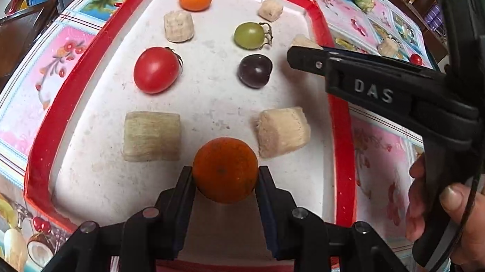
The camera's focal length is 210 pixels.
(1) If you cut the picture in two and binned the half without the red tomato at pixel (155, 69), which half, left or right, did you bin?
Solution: Right.
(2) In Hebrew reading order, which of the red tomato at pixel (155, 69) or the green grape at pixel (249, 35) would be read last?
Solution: The red tomato.
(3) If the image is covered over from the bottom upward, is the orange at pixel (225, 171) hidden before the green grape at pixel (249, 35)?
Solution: Yes.
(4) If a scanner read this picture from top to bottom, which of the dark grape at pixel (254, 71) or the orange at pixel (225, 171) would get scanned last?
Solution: The orange.
